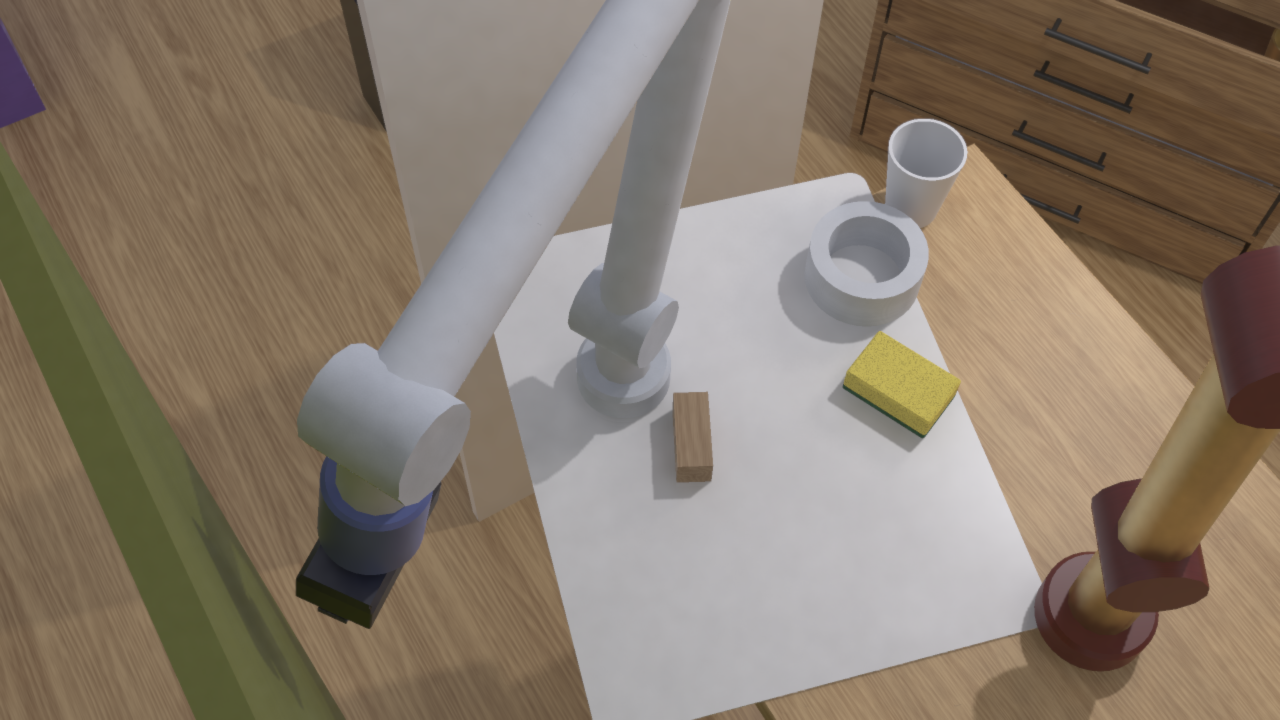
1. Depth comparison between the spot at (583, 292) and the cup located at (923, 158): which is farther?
cup located at (923, 158)
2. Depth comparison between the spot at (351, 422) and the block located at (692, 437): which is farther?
block located at (692, 437)
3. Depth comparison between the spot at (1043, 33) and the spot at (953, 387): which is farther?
spot at (1043, 33)
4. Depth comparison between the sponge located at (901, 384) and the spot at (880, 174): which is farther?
spot at (880, 174)
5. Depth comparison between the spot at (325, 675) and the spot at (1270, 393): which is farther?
spot at (325, 675)
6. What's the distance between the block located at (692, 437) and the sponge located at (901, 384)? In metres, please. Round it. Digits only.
0.2
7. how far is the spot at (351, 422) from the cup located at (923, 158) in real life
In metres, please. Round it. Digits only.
0.8
